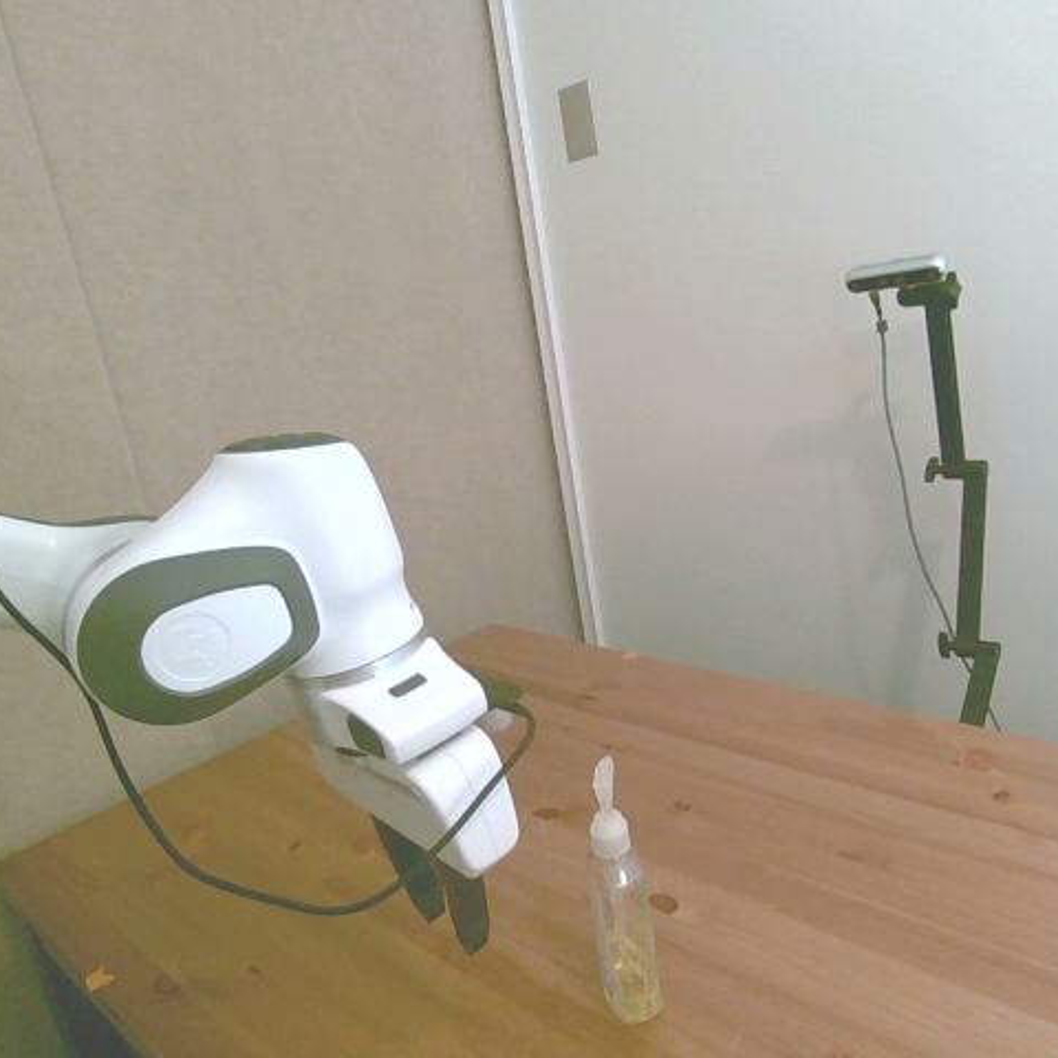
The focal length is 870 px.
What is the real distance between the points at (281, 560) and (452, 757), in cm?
14.0
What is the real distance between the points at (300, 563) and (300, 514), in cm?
2.6
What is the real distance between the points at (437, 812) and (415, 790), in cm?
3.9
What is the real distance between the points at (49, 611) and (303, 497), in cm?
16.2
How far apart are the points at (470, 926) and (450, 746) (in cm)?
14.7
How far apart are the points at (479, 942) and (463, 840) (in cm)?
12.6
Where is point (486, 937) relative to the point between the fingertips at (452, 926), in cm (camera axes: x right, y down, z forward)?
2.8, -0.8, -3.2
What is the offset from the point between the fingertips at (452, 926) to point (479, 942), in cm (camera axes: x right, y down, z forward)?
2.4, -0.6, -3.6
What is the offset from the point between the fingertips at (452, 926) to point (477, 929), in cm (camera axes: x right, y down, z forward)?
2.3, -1.7, -4.0
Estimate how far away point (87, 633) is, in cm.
41.1
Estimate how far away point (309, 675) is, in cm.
49.5
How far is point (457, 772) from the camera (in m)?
0.478
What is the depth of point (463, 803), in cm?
47.7
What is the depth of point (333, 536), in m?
0.474
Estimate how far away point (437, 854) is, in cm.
53.3
